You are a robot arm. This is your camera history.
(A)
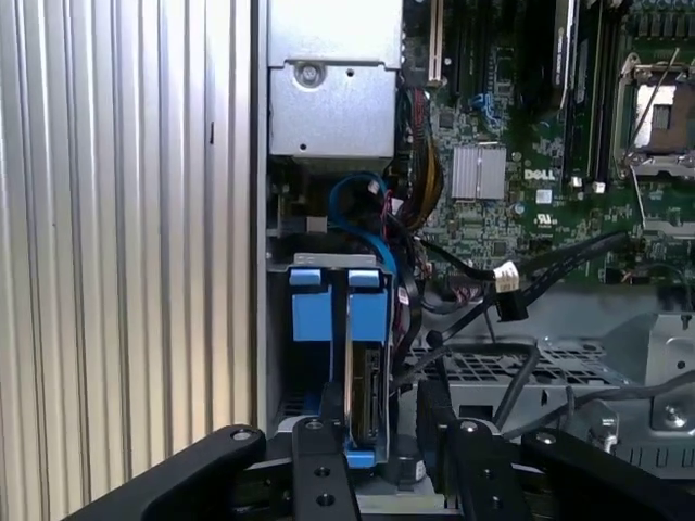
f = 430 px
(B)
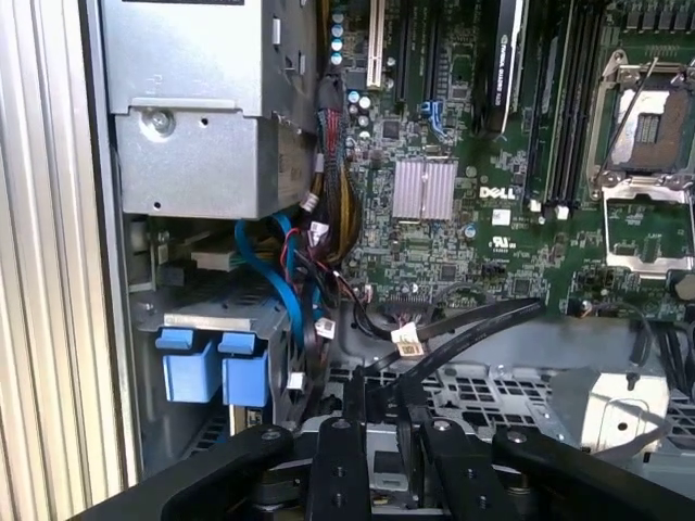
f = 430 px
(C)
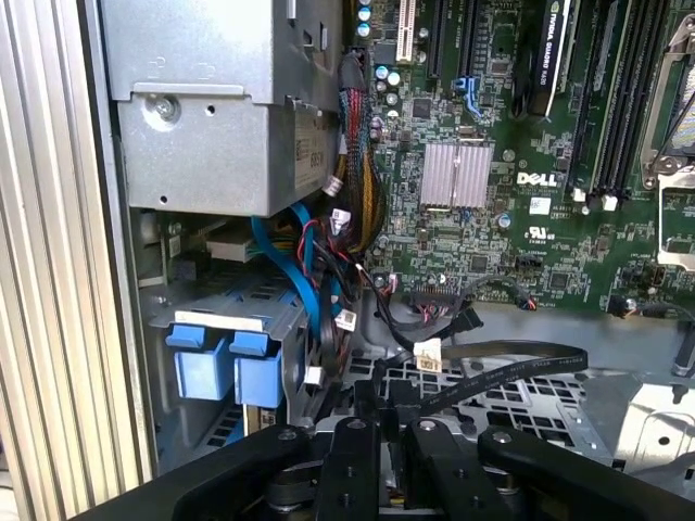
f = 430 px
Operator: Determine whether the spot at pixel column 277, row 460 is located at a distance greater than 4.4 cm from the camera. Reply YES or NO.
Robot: YES
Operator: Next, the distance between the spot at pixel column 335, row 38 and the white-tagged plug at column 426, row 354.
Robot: About 18.9 cm apart.
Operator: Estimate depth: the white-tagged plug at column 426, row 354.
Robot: It's 22.3 cm away.
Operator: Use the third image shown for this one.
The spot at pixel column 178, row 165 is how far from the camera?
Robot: Around 17.2 cm.
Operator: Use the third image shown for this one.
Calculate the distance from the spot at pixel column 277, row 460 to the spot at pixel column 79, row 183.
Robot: Estimated: 35.8 cm.
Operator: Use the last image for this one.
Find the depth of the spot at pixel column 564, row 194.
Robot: It's roughly 28.8 cm from the lens.
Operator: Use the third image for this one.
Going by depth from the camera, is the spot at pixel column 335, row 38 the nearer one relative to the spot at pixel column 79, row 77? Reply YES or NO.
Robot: YES
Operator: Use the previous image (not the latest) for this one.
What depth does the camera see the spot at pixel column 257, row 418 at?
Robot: Looks like 23.0 cm.
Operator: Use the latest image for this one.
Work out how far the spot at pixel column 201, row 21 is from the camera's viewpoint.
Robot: It's roughly 15.4 cm from the lens.
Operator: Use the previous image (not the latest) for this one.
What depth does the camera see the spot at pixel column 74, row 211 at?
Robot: Approximately 18.5 cm.
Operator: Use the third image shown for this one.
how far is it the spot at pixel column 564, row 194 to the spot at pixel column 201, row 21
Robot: Approximately 24.4 cm.
